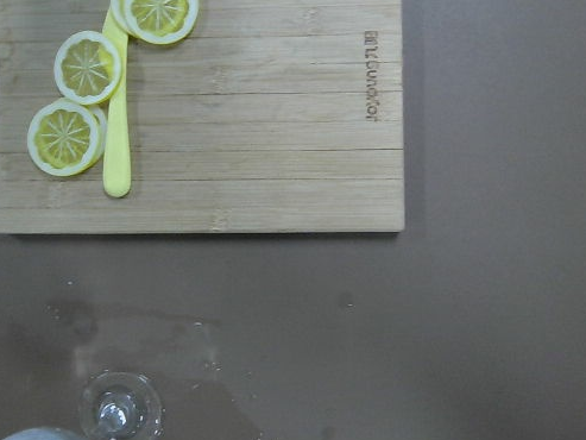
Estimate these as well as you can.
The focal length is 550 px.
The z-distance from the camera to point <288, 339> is 0.443 m.
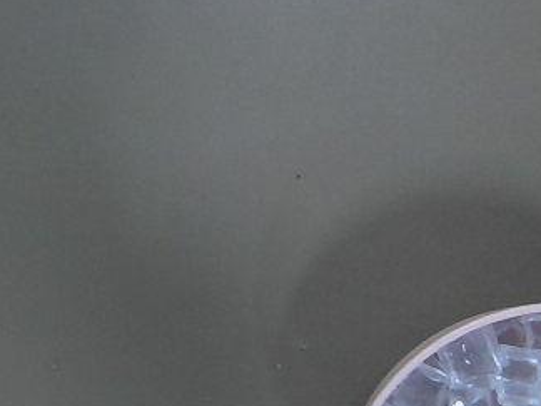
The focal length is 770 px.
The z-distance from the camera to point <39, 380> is 0.429 m.
